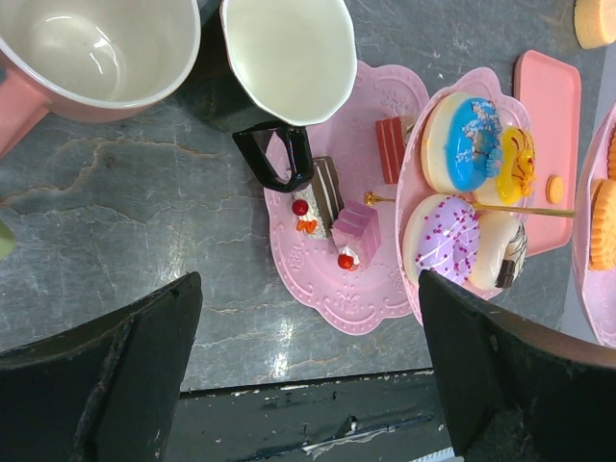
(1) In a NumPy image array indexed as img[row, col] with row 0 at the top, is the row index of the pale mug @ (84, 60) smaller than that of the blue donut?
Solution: yes
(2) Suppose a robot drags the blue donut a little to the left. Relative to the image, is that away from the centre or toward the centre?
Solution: toward the centre
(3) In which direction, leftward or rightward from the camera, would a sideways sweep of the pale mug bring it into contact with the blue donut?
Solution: rightward
